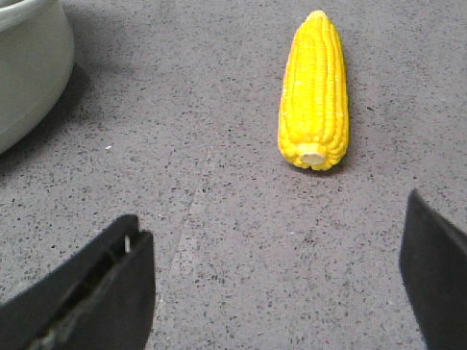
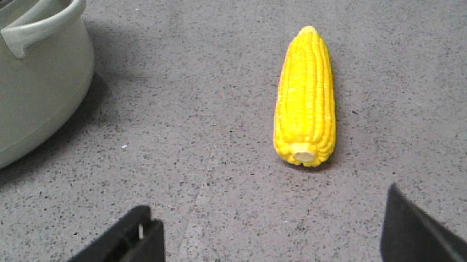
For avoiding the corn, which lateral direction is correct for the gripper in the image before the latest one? left
